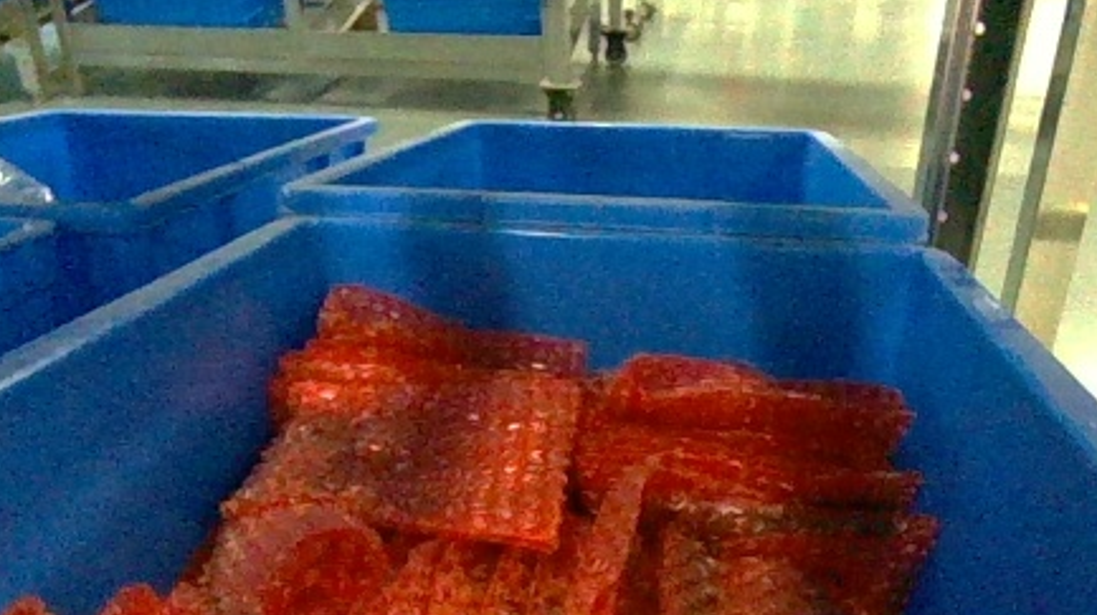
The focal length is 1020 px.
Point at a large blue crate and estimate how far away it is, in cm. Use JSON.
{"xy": [551, 160], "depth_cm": 95.4}
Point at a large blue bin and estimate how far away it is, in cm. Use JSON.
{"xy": [67, 474], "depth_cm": 34.0}
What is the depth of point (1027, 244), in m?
0.78
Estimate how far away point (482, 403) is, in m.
0.46
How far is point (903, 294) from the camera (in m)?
0.52
